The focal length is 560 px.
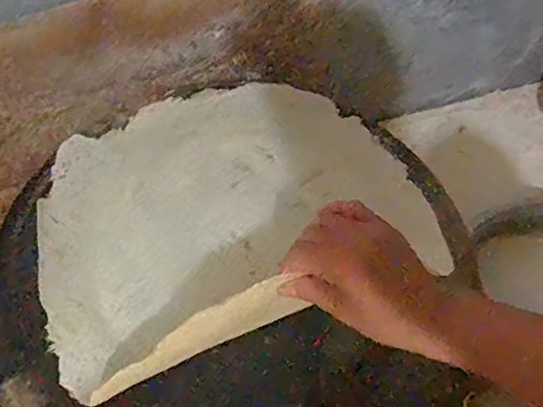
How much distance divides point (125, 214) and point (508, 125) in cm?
76.8

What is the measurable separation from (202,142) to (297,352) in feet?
0.963

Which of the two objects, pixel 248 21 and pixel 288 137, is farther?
pixel 248 21

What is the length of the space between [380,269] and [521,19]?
0.777 metres

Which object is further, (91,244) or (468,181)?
(468,181)

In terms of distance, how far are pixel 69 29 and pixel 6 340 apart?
16.62 inches

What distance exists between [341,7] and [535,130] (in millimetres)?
465

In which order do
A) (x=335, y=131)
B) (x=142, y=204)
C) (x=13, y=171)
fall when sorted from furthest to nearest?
(x=13, y=171) > (x=335, y=131) > (x=142, y=204)

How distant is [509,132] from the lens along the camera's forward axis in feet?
3.539

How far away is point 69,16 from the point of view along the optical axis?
2.435ft

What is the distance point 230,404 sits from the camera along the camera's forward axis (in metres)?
0.540

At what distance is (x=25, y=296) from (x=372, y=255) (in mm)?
368

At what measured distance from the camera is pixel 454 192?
1075mm

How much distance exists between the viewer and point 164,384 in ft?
1.769

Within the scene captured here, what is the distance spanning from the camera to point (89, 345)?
0.564 m

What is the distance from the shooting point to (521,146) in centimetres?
107.2

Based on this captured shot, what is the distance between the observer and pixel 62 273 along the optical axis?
1.953 ft

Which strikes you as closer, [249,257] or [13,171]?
[249,257]

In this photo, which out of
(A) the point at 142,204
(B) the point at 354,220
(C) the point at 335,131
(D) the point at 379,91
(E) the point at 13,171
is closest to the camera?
(B) the point at 354,220

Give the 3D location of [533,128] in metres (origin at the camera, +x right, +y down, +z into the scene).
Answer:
(0.493, -0.143, 1.084)

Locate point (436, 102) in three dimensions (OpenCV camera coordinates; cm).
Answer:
(31.4, -19.2, 108.7)

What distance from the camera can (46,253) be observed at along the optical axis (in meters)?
0.606

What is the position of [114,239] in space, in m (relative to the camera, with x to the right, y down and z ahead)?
(-0.177, 0.041, 0.632)
